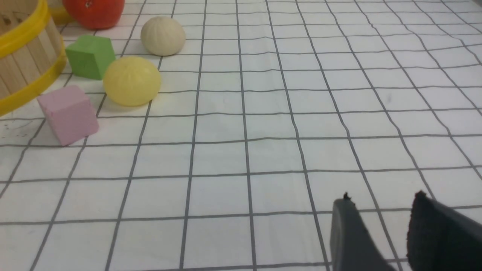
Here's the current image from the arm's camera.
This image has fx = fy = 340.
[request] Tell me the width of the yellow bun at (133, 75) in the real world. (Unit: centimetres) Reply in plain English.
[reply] Side to side, the width of the yellow bun at (133, 75) is about 5.4 centimetres.
